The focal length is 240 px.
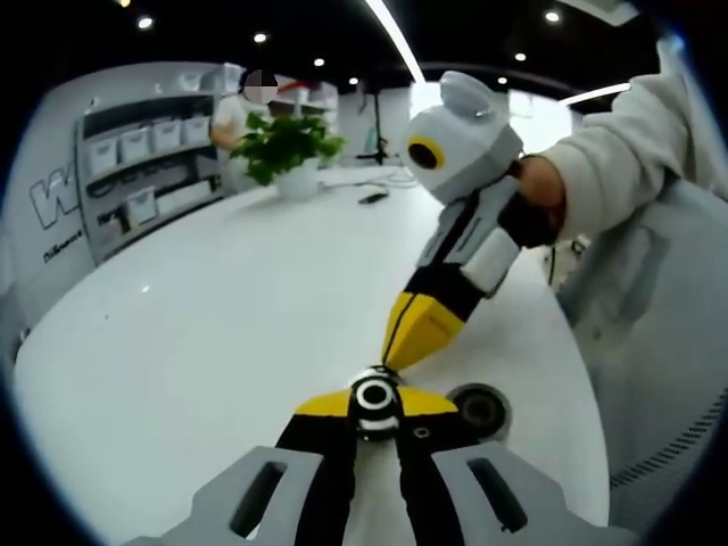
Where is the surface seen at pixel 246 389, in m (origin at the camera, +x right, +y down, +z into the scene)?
(-0.090, 0.080, 0.145)

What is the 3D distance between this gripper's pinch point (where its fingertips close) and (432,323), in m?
0.049

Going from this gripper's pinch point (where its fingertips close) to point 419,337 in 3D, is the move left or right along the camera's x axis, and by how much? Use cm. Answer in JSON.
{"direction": "right", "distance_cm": 2.4}

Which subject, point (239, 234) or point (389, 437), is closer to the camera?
point (389, 437)

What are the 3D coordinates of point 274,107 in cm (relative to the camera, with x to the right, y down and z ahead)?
(-134.3, -240.0, 255.1)

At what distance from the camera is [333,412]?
0.088 m

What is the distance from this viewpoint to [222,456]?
0.317 feet

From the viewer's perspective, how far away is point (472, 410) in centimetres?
10.9

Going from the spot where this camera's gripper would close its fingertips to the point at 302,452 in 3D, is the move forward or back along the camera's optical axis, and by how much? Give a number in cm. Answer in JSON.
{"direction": "back", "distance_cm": 5.7}

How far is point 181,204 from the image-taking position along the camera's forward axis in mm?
1752

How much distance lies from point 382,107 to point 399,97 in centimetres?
45.5

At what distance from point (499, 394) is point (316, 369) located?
0.409 feet

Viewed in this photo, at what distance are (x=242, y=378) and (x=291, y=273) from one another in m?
0.162

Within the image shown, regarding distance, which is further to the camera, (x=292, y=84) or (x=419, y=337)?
(x=292, y=84)

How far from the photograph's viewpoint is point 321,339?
19.1cm

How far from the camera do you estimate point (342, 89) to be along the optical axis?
4.094 metres

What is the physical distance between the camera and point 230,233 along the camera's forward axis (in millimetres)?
480

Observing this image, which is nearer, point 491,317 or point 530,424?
point 530,424

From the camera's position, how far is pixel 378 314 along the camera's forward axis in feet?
0.707

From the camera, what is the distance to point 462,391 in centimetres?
12.1

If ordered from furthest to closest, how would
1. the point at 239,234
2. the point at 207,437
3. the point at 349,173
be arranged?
the point at 349,173 > the point at 239,234 > the point at 207,437

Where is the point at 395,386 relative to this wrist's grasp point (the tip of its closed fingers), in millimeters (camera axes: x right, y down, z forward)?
(10, 2, 12)

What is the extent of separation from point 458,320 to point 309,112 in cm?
433.1

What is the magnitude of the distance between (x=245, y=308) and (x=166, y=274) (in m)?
0.256

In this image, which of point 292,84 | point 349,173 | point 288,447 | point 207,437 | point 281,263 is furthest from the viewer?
point 292,84

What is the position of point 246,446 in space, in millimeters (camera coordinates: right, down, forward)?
(-76, 102, 107)

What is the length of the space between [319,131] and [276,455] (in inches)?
29.91
